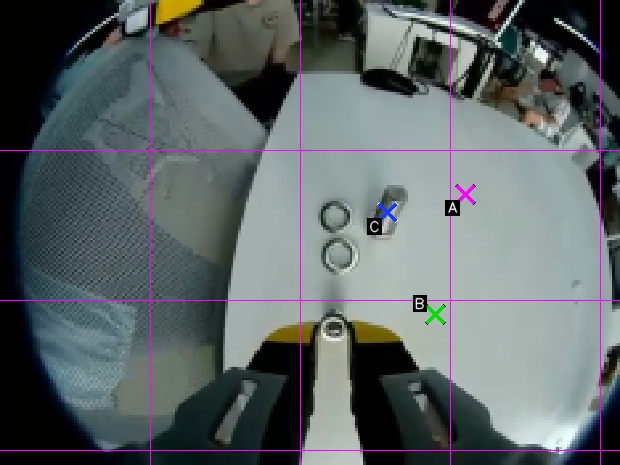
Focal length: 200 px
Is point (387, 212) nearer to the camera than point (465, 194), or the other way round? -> Point (387, 212), I think.
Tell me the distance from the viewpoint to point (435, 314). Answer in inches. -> 6.9 inches, roughly.
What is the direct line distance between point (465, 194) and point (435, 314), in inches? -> approx 6.4 inches
